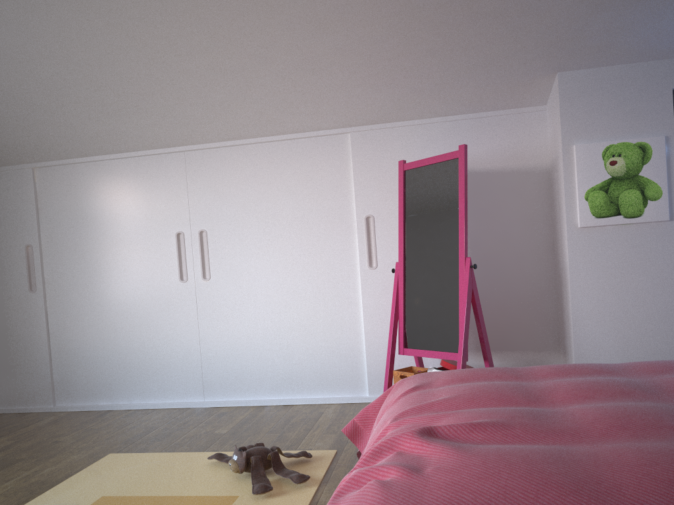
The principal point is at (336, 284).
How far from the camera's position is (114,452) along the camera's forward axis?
3.06 m

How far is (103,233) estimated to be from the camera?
4043 millimetres

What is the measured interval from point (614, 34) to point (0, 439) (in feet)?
13.2

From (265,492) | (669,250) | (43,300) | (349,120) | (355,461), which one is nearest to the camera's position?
(265,492)

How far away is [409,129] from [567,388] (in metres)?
2.27

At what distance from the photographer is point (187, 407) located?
3.96 meters

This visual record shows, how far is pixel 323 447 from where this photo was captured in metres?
2.89

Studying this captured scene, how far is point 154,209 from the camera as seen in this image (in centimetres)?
397

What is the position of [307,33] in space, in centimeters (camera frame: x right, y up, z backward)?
(-14, 117, -272)

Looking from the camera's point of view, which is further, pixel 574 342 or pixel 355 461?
pixel 574 342

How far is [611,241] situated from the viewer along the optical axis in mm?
3116

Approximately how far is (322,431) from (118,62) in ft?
7.14

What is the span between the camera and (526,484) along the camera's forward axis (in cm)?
111

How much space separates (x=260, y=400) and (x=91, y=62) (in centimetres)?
224

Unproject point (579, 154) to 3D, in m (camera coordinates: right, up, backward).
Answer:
(1.29, 0.70, -3.11)

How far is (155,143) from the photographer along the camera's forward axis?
383 centimetres

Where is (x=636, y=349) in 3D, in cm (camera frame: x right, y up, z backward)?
(160, -35, -312)

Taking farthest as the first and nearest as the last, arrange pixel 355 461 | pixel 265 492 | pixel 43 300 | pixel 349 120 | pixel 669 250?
pixel 43 300, pixel 349 120, pixel 669 250, pixel 355 461, pixel 265 492

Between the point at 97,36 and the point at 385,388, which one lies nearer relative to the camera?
the point at 97,36

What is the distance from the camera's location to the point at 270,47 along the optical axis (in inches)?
111

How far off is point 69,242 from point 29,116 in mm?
968

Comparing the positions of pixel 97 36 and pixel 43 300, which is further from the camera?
pixel 43 300

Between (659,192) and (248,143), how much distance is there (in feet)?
7.98
